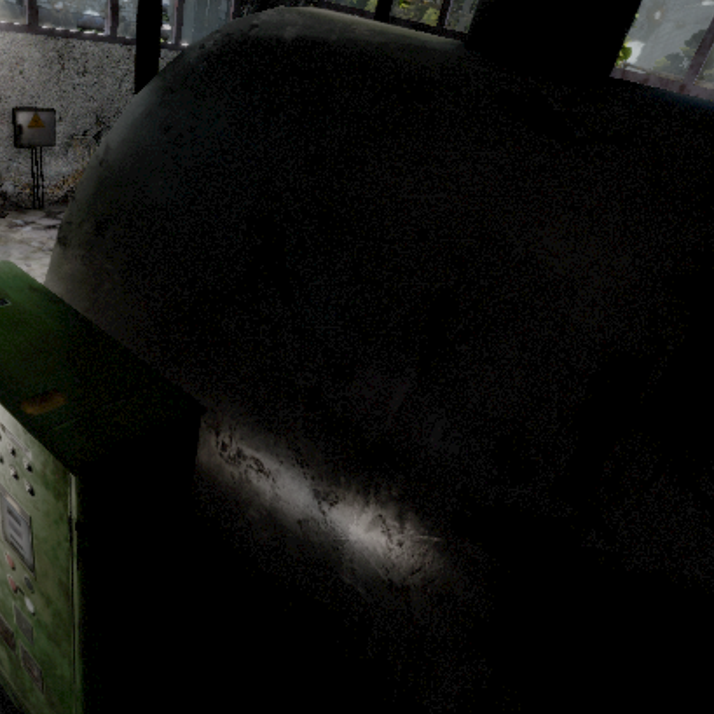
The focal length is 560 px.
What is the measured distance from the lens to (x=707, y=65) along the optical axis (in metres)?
35.5

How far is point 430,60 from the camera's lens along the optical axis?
2496 mm

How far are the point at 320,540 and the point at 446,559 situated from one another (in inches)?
18.7

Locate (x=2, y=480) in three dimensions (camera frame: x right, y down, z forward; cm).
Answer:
(-136, 47, 205)

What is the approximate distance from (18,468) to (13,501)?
0.23m

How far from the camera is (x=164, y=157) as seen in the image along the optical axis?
94.6 inches

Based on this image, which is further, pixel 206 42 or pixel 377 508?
pixel 206 42

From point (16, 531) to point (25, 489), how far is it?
1.08 ft

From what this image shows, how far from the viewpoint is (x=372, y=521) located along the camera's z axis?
189 cm

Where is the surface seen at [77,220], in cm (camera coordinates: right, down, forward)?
(-133, -64, 253)

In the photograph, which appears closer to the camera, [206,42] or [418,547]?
[418,547]

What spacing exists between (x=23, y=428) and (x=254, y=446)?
0.79m

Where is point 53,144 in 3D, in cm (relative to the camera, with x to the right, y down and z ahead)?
(-490, -342, 853)

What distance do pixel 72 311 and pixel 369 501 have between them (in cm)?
144

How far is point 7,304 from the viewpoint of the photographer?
2172 mm

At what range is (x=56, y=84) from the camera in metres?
8.20

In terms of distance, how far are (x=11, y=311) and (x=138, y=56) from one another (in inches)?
64.9

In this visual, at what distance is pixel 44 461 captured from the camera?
1754 millimetres

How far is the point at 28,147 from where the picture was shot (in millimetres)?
8238

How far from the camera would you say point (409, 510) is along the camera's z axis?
5.98ft
